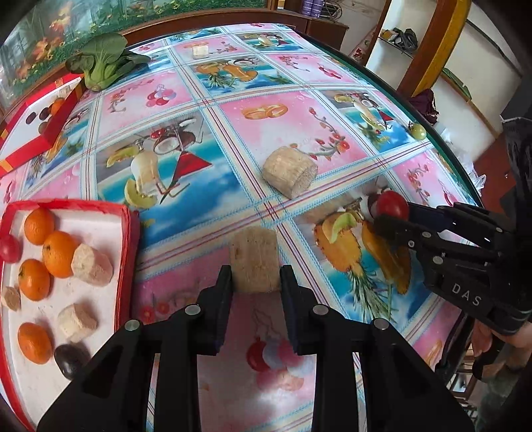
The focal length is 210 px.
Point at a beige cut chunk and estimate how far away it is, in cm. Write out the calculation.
Position in the image: (254, 263)
Edge pixels: (252, 226), (257, 292)
Apparent span = √((257 - 252)² + (292 - 226)²) = 66 px
Real span ≈ 3.6 cm
Distance = focal length · real span / apparent span = 210 · 3.6 / 66 = 11.5 cm
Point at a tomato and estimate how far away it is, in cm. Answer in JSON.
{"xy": [392, 204], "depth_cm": 13.2}
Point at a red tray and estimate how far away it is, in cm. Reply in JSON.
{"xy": [131, 239], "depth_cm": 10.8}
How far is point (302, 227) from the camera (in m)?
0.148
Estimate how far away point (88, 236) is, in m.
0.124
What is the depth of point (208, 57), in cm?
26.7
